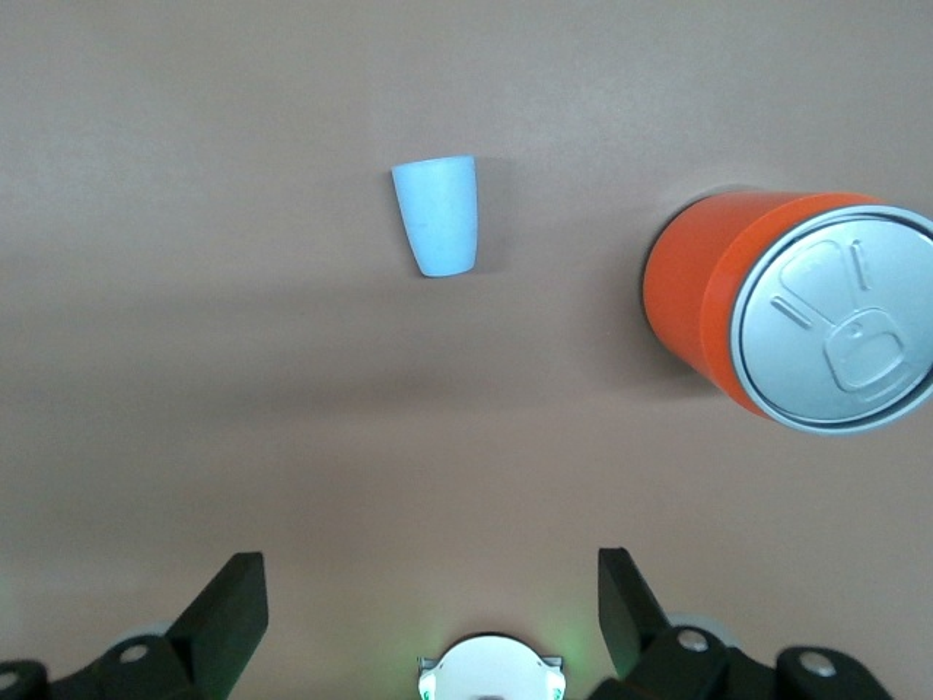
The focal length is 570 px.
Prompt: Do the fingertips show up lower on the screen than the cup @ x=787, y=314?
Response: yes

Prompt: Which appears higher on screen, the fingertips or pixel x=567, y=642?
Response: the fingertips

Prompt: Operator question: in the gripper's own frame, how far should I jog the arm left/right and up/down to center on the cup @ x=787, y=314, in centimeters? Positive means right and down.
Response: (23.4, -5.9)

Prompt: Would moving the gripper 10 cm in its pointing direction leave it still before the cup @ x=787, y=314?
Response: yes

